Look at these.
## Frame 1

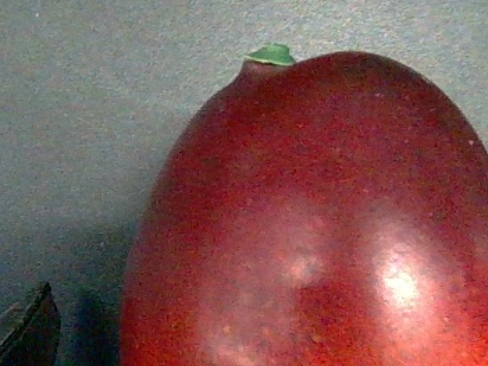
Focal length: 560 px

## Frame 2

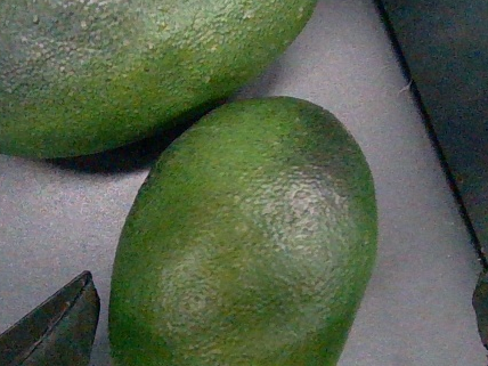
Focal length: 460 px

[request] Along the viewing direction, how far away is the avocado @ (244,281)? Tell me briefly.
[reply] Close to 3.4 in.
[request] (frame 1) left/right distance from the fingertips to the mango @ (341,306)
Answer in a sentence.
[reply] It's 0.2 in right.
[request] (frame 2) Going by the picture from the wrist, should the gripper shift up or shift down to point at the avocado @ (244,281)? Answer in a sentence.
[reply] It's up.
